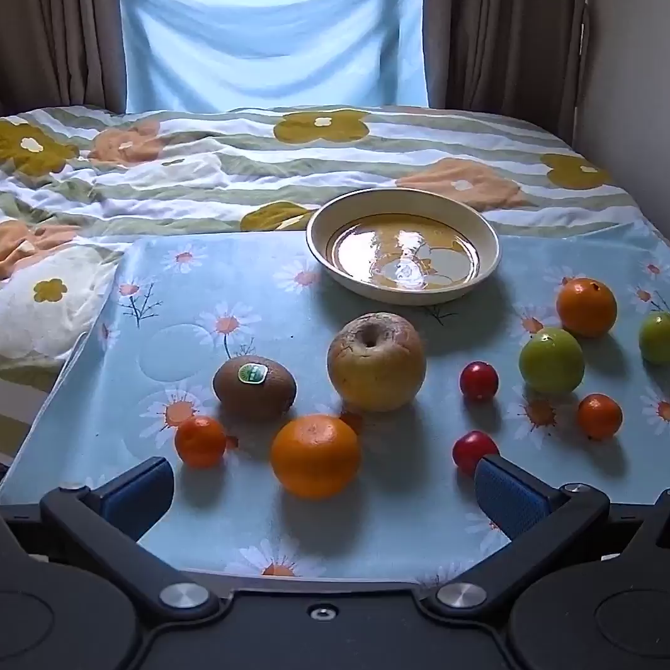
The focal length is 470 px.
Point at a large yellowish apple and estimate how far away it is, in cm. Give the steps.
Location: (378, 356)
Endpoints: (364, 315), (388, 410)
Apparent size = sqrt((388 - 364)**2 + (410 - 315)**2) = 98 px
Actual size ~ 7.1 cm
Depth = focal length * actual size / apparent size = 470 * 7.1 / 98 = 34.1 cm
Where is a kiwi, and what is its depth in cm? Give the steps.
Location: (255, 388)
Endpoints: (214, 376), (294, 398)
Apparent size = sqrt((294 - 214)**2 + (398 - 376)**2) = 83 px
Actual size ~ 6.2 cm
Depth = focal length * actual size / apparent size = 470 * 6.2 / 83 = 35.1 cm
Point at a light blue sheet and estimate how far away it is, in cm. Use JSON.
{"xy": [325, 24], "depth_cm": 137.8}
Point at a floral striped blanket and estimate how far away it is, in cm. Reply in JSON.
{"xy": [21, 211], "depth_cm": 96.4}
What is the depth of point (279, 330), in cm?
42.3
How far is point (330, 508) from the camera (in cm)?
30.3
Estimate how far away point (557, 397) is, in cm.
35.9
